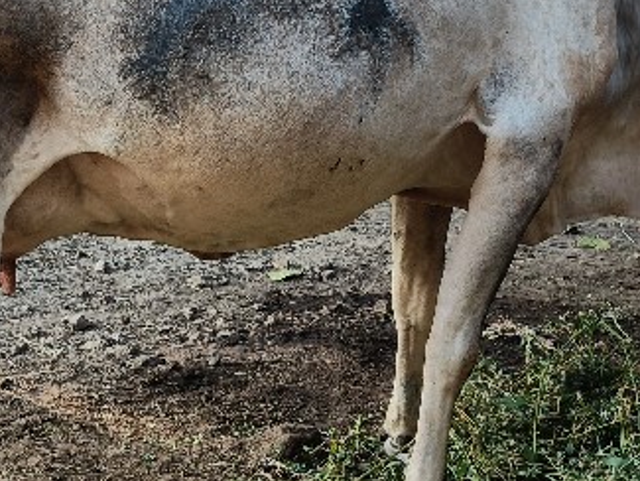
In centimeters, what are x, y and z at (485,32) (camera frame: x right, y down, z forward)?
(41, -51, 308)

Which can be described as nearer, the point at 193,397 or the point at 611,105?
the point at 611,105

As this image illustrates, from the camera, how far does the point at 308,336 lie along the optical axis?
16.6 feet

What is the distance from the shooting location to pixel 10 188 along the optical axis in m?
2.79

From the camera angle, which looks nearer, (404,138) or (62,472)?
(404,138)

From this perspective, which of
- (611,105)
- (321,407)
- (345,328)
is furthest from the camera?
(345,328)

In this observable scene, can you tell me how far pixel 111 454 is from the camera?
3933mm

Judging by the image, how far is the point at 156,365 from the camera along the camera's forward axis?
4751 mm

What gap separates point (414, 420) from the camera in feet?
12.8

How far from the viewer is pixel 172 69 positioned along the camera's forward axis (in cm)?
278

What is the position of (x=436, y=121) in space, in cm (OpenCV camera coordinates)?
(29, -29, 310)

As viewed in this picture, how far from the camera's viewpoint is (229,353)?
4.88 meters

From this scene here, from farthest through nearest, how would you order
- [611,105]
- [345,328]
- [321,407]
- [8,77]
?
1. [345,328]
2. [321,407]
3. [611,105]
4. [8,77]

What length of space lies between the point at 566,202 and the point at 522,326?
5.25 feet

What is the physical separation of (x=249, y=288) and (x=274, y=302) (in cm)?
27

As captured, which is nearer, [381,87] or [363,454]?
[381,87]

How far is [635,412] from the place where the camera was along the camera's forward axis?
3902mm

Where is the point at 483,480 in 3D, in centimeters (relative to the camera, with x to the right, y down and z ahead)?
(46, 67, 355)

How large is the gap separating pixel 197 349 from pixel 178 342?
0.45 ft

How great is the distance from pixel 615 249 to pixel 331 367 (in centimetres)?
246

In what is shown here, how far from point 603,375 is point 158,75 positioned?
2136mm

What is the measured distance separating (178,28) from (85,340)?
2475 millimetres

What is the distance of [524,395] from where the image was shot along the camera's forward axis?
13.5 ft
